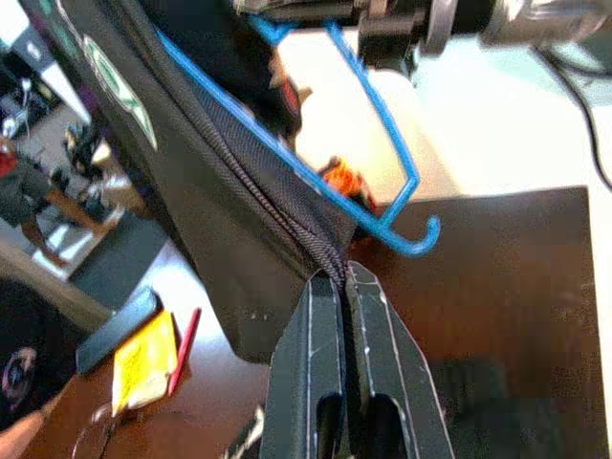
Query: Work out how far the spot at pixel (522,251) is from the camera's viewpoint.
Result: Its depth is about 0.416 meters.
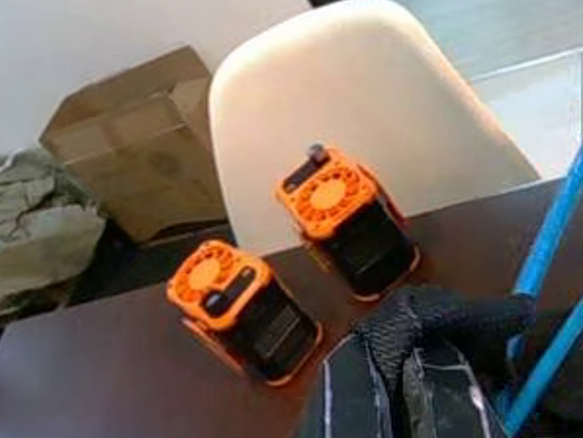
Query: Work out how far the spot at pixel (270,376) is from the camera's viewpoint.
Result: Its depth is about 0.605 meters.
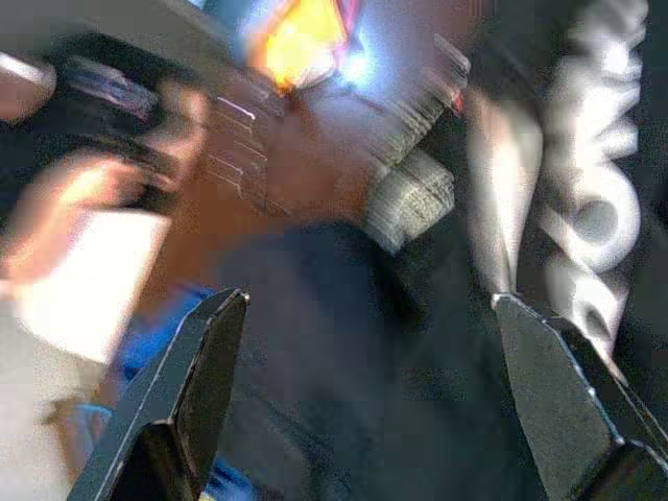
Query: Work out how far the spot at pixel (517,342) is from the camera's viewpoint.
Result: Its depth is about 0.099 meters.
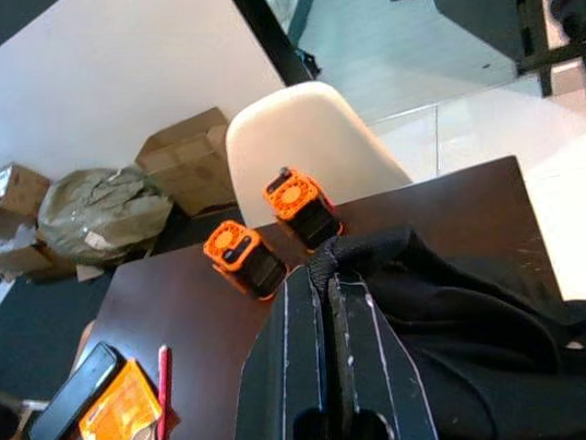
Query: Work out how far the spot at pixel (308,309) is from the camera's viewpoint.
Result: Its depth is about 0.083 meters.
